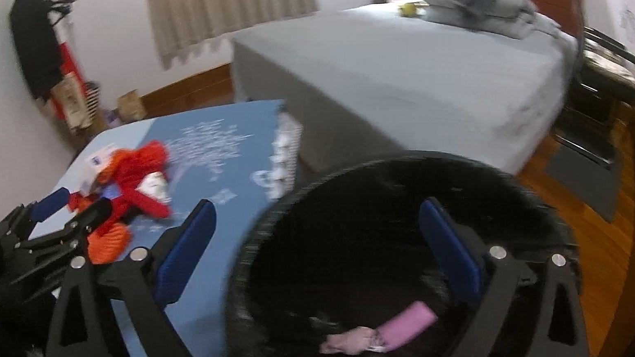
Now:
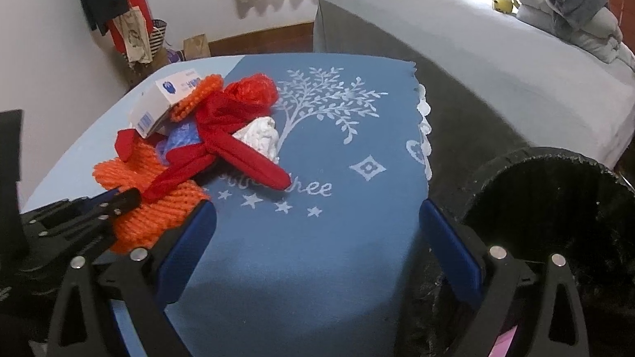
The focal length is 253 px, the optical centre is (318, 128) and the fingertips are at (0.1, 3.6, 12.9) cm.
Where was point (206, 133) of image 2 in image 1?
[122, 188]
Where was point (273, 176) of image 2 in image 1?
[157, 210]
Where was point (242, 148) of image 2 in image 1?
[140, 196]
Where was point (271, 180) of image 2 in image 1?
[158, 214]
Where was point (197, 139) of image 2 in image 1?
[118, 193]
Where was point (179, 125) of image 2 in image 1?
[107, 185]
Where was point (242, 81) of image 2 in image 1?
[143, 148]
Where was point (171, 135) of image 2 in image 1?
[103, 193]
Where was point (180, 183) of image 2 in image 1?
[113, 223]
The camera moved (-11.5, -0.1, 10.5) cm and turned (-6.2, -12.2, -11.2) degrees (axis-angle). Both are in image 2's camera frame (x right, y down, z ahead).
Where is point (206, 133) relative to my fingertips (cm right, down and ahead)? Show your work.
Match in image 1: (122, 188)
Lens distortion: too large to triangulate
Depth ≈ 21.3 cm
Right of the camera ≈ -10.2 cm
Down from the camera ≈ 0.5 cm
Offset = (right, down, depth) - fingertips = (-10.2, 0.5, 21.3) - (0.1, 3.6, 12.9) = (-10.3, -3.1, 8.4) cm
Between the fingers? no
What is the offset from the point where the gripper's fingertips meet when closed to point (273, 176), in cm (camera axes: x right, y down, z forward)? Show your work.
Match in image 1: (157, 210)
Lens distortion: too large to triangulate
Depth ≈ 19.0 cm
Right of the camera ≈ -3.5 cm
Down from the camera ≈ 3.7 cm
Offset = (right, down, depth) - fingertips = (-3.5, 3.7, 19.0) - (0.1, 3.6, 12.9) = (-3.6, 0.1, 6.1) cm
Between the fingers? no
